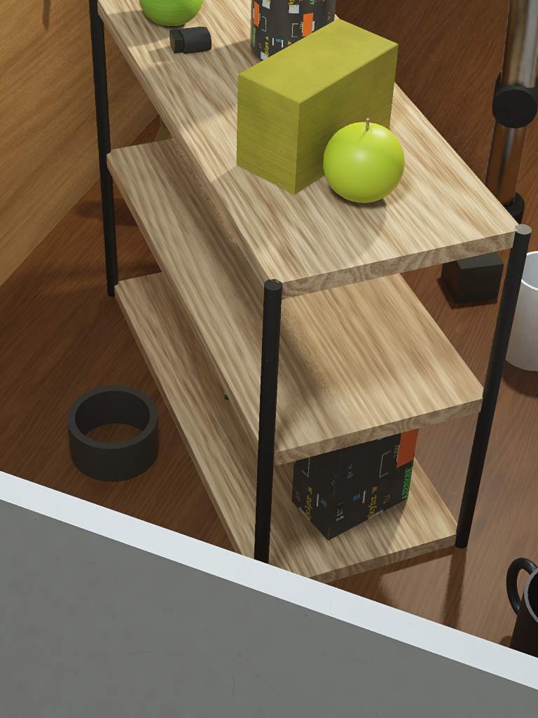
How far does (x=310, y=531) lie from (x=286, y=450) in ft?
0.645

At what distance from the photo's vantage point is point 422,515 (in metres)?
1.303

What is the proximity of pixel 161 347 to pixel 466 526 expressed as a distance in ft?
1.342

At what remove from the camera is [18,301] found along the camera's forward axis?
1.552 metres

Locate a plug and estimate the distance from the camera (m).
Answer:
(190,40), 1.220 m

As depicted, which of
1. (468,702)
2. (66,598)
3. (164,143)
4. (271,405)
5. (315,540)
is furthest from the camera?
(164,143)

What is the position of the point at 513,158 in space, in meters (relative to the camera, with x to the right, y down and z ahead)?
(0.298, -0.245, 1.613)

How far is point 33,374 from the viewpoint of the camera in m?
1.460

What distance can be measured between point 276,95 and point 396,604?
49.9 centimetres

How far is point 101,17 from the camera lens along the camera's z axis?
1.310m

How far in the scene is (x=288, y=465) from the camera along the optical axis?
1.348m

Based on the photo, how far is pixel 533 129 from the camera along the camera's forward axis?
6.126 feet

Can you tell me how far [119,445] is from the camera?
131.7 centimetres

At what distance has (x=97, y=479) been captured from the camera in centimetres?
134.6

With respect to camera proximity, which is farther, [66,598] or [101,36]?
[101,36]

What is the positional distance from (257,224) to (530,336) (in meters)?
0.523

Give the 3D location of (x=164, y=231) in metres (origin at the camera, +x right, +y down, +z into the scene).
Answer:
(-0.105, -0.129, 1.331)

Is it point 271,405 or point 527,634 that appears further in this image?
point 527,634
